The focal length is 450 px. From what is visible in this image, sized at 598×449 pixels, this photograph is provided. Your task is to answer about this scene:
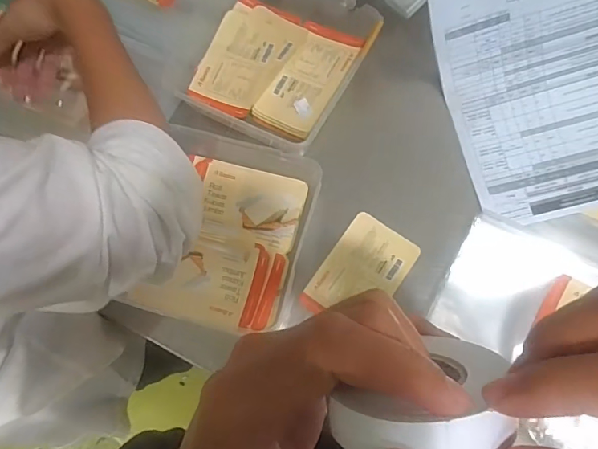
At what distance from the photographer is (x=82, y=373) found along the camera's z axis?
0.488m

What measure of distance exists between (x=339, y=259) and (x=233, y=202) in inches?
5.39

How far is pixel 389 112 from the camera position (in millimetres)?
576

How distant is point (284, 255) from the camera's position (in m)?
0.492

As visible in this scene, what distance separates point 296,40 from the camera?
1.804ft

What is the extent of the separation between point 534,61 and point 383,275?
0.996 feet

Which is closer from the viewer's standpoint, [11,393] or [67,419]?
[11,393]

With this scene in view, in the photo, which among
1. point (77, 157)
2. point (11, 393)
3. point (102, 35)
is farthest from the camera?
point (11, 393)

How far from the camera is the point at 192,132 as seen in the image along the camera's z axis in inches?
20.29

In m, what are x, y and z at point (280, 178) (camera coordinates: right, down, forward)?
(-0.021, -0.052, 0.517)

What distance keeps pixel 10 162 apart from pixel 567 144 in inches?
21.45

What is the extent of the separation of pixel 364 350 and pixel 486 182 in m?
0.450

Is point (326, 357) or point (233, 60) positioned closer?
point (326, 357)

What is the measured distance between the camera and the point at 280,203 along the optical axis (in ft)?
1.680

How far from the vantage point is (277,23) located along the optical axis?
560 mm

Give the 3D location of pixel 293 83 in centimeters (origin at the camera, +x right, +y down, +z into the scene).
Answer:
(-0.6, -16.6, 53.9)

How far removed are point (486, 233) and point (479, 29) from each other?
0.232 metres

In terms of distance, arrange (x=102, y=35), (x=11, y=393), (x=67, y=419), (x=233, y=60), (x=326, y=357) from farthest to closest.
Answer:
(x=233, y=60)
(x=67, y=419)
(x=11, y=393)
(x=102, y=35)
(x=326, y=357)

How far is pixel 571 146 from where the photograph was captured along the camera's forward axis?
20.42 inches

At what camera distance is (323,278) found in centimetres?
50.9

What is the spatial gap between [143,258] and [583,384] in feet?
0.926

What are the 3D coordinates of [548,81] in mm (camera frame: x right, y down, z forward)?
(293, -167, 527)
